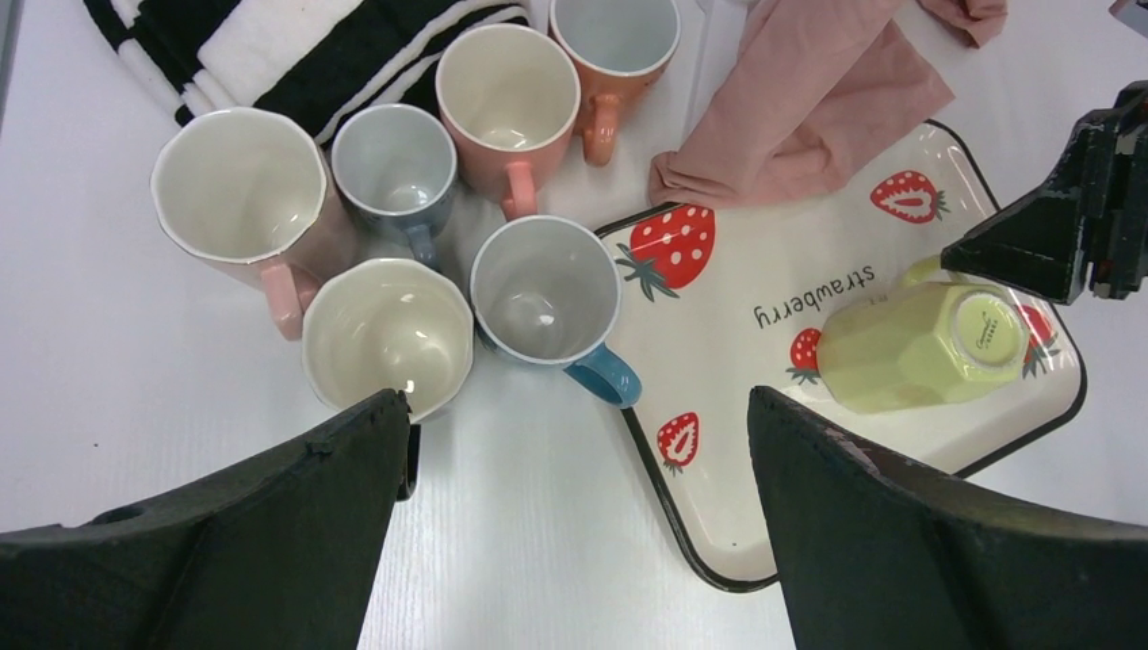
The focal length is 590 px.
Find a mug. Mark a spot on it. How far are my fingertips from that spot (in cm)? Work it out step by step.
Where the fingertips would meet: at (575, 400), depth: about 14.9 cm
Mug: at (921, 345), depth: about 33.5 cm
Forward = object depth - fingertip depth = 33.5 - 14.9 = 18.6 cm
Right of the fingertips: about 19.7 cm
Down from the fingertips: about -0.7 cm
Distance = sqrt(forward^2 + right^2 + down^2) = sqrt(18.6^2 + 19.7^2 + (-0.7)^2) = 27.1 cm
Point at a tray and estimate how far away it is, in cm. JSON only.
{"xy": [731, 467], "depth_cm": 40.6}
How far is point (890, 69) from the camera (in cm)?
48.4
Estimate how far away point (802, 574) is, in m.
0.111
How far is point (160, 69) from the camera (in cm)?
38.8
